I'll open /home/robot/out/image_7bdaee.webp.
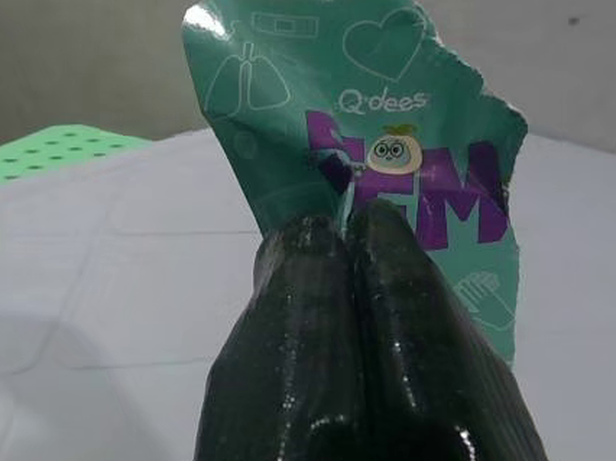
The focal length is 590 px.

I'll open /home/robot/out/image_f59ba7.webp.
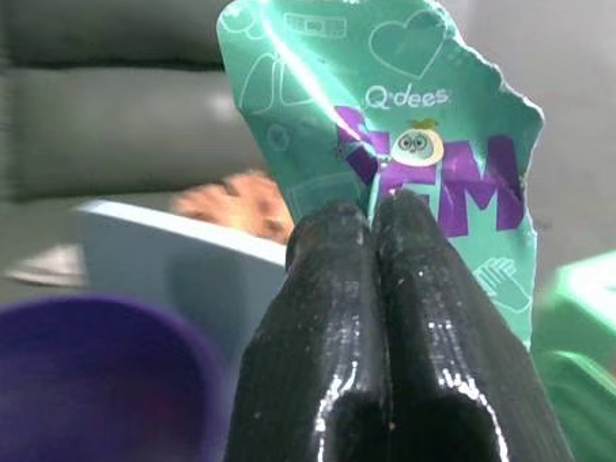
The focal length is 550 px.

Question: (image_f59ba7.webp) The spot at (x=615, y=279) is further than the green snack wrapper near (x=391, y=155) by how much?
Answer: 43.7 centimeters

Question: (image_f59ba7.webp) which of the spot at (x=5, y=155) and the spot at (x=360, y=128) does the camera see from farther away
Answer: the spot at (x=5, y=155)

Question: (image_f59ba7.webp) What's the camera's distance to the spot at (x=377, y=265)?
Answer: 7.7 centimeters

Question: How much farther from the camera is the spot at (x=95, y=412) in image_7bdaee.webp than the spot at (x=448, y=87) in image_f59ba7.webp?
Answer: 8.0 centimeters

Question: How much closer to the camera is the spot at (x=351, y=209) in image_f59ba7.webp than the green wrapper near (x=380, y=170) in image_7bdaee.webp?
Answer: 2.6 centimeters

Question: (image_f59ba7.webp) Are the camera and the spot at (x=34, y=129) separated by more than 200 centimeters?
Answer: nope

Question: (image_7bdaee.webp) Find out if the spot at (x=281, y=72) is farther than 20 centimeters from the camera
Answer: nope

